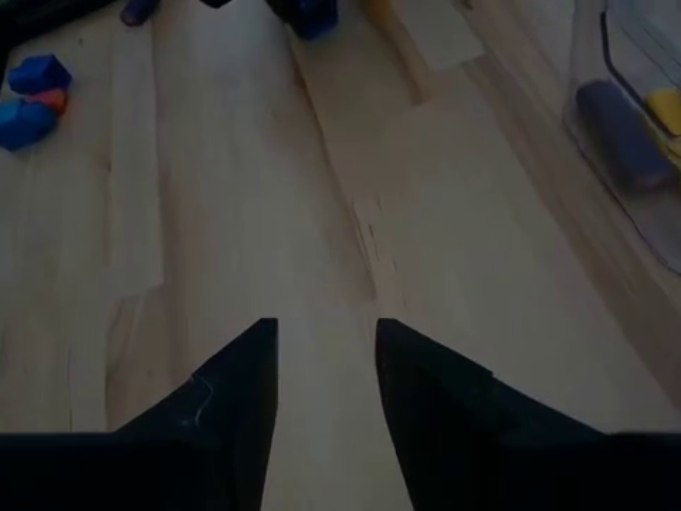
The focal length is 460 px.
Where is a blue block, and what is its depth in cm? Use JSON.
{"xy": [41, 75], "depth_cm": 46.6}
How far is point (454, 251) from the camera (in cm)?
27.5
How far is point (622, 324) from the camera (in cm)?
23.0
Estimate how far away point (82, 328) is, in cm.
33.0
